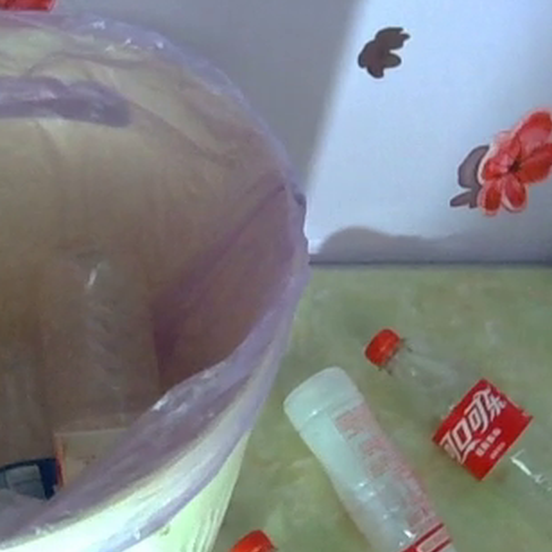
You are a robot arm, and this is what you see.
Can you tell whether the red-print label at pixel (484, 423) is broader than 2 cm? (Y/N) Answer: Y
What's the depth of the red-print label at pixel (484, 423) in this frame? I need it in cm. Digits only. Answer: 50.5
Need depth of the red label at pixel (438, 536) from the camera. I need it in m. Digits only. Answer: 0.464
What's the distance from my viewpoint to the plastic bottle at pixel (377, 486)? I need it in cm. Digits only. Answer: 47.4
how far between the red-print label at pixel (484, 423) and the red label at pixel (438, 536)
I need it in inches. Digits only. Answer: 3.5
